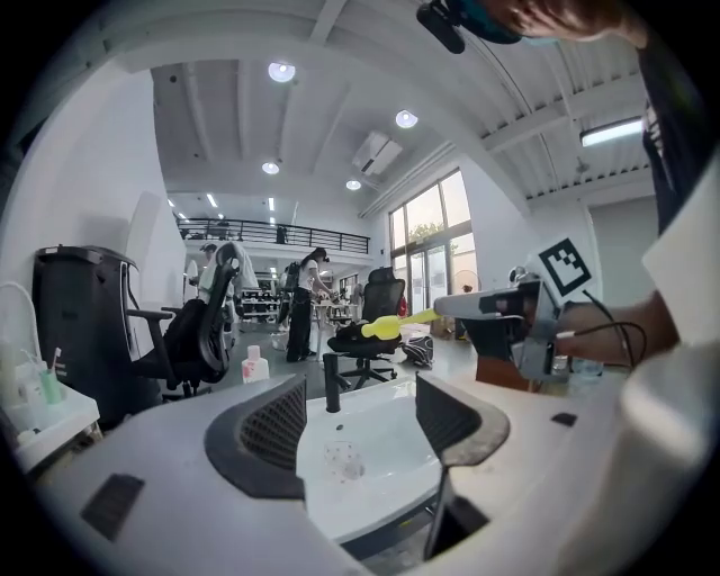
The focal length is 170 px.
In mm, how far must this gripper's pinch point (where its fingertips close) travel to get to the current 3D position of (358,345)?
1285

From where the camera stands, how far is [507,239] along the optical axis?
258.8 cm

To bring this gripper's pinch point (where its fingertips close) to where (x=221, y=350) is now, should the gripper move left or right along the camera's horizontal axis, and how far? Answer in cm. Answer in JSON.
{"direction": "left", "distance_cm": 86.2}

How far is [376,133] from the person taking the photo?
3.609 m

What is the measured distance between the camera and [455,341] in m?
3.002

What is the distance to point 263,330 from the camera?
4022 millimetres

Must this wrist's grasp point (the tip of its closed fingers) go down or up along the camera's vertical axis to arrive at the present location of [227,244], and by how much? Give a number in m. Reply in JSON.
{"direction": "up", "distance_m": 0.318}

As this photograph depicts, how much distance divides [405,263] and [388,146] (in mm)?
3709

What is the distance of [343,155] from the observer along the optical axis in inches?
188.45

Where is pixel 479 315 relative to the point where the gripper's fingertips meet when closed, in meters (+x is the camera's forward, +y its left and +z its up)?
(0.052, -0.122, 0.022)

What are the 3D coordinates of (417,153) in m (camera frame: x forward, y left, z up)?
(4.128, -1.682, 4.033)

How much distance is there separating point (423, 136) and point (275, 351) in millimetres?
6315

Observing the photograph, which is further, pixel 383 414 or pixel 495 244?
pixel 495 244

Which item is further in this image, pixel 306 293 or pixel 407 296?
pixel 407 296

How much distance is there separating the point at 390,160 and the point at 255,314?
270.40 inches

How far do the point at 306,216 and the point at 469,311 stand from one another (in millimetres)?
6784

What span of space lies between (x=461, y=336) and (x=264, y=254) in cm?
617.9

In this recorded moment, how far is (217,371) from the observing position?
2.386ft

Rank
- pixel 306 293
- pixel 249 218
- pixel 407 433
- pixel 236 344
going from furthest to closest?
pixel 249 218, pixel 236 344, pixel 306 293, pixel 407 433

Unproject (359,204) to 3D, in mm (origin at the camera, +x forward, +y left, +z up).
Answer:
(6755, 103, 3573)

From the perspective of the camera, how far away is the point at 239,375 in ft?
4.973

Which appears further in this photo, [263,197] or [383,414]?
[263,197]

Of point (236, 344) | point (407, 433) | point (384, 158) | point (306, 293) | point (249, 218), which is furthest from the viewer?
point (249, 218)

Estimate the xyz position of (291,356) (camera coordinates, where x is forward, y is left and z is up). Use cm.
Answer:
(203.4, 92.0, -90.4)

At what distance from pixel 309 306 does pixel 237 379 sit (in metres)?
1.244

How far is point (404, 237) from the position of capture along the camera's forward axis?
5.742 m

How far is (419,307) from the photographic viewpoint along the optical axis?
5.161 m
